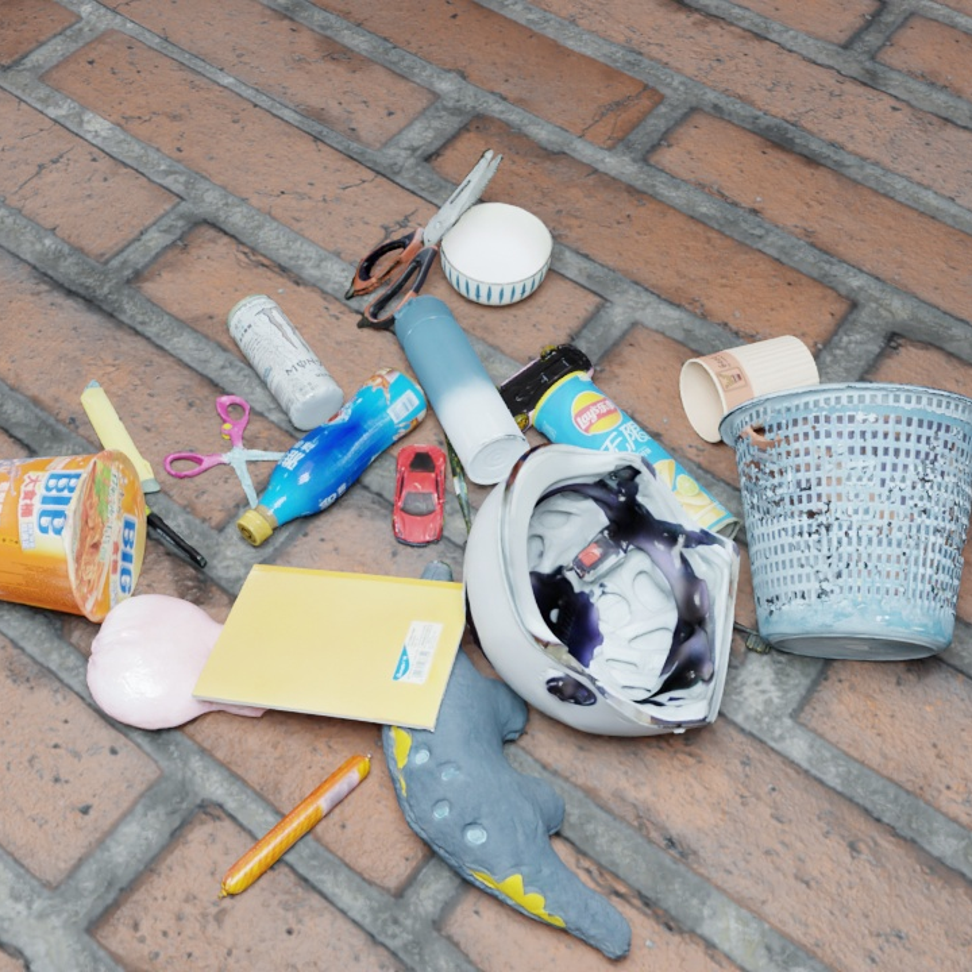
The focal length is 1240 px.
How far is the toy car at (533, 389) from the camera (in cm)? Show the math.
Opposite edges: (510, 411), (578, 348)
Real size across the view ≈ 9.2 cm
Size in pixels = √((578 − 510)² + (411 − 348)²) = 93 px
Distance from the camera = focal length × real size ÷ size in pixels = 1240 × 9.2 ÷ 93 = 122.7 cm
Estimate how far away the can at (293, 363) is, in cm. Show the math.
Opposite edges: (241, 300), (327, 421)
Real size across the view ≈ 14.7 cm
Size in pixels = √((327 − 241)² + (421 − 300)²) = 148 px
Distance from the camera = focal length × real size ÷ size in pixels = 1240 × 14.7 ÷ 148 = 123.2 cm
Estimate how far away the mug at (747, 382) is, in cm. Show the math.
Opposite edges: (685, 415), (805, 345)
Real size across the view ≈ 13.3 cm
Size in pixels = √((805 − 685)² + (415 − 345)²) = 139 px
Distance from the camera = focal length × real size ÷ size in pixels = 1240 × 13.3 ÷ 139 = 118.6 cm
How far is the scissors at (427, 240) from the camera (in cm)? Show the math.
Opposite edges: (495, 151), (357, 325)
Real size across the view ≈ 22.8 cm
Size in pixels = √((495 − 357)² + (325 − 151)²) = 222 px
Distance from the camera = focal length × real size ÷ size in pixels = 1240 × 22.8 ÷ 222 = 127.4 cm
